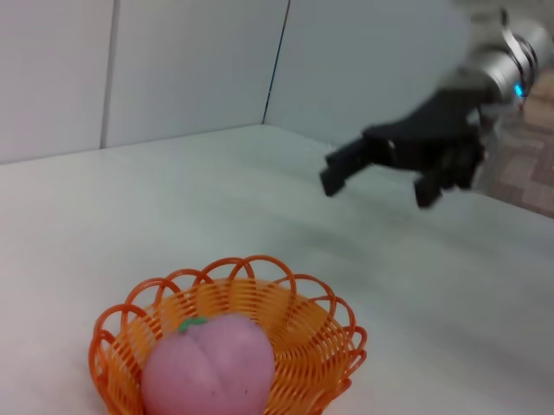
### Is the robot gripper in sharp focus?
No, the gripper looks blurry.

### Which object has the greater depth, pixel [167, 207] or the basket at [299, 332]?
Pixel [167, 207]

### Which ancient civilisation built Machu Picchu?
Machu Picchu was built by the Inca.

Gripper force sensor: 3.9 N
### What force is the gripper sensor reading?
3.9 N

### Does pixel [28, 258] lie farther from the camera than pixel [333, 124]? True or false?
False

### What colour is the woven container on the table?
The woven container is orange.

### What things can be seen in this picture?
There is a basket holding a pink, peach-like object with a bit of green on top, a robot gripper, a white table and pale panels behind it.

